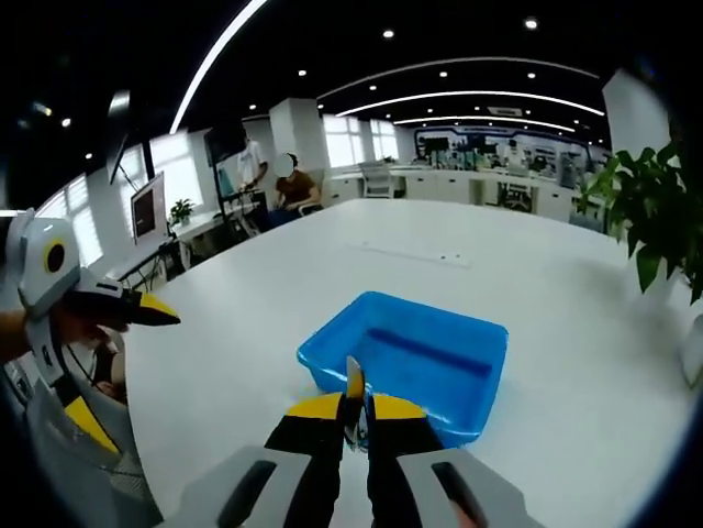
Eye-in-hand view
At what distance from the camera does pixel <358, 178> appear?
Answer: Around 274.8 cm.
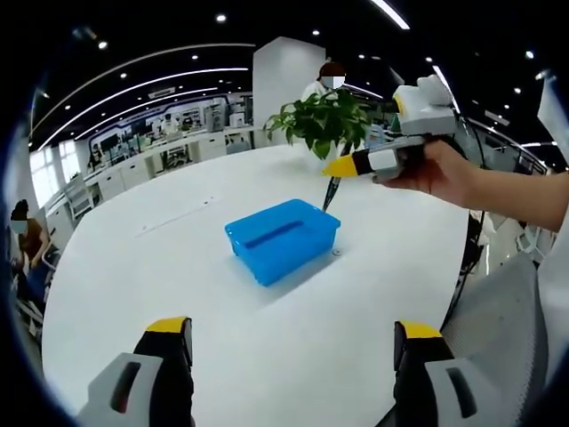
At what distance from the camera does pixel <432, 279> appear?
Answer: Around 26.3 cm.
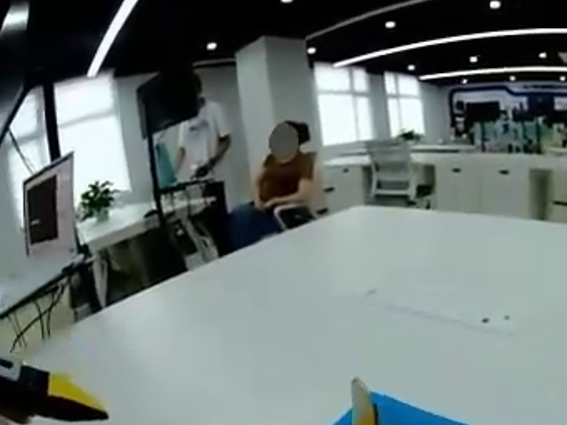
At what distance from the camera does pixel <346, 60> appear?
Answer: Around 465.4 cm.
